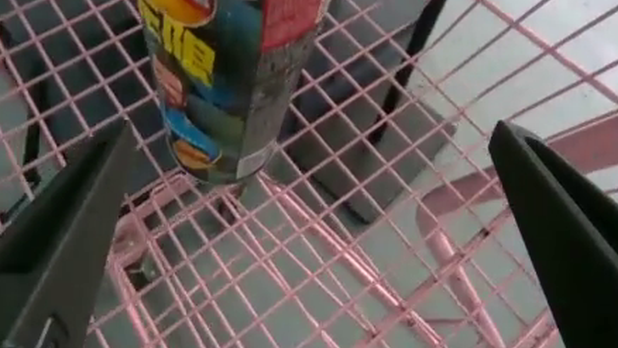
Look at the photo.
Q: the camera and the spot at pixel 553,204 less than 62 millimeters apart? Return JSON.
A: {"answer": false}
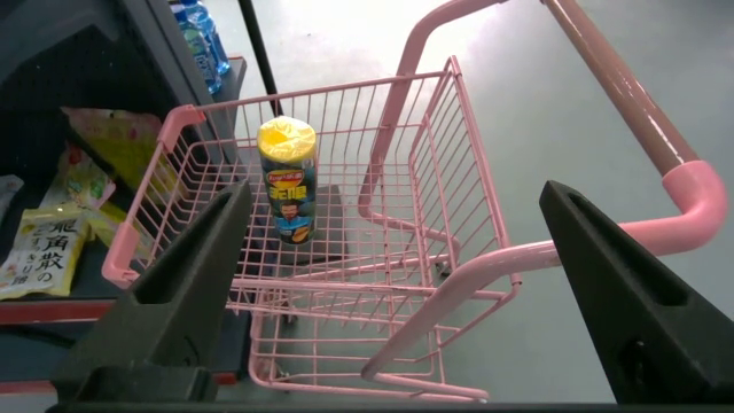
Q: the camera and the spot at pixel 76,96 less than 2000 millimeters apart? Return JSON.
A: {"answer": true}
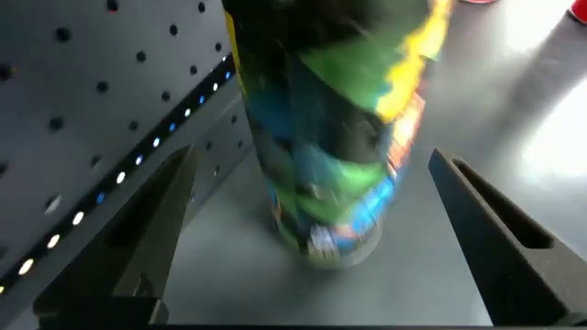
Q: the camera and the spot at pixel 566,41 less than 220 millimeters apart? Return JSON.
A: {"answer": false}
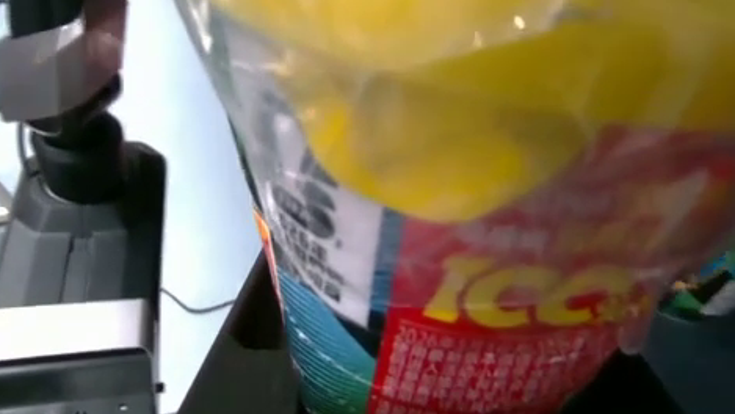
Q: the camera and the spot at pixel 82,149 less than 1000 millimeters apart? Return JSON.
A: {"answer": true}
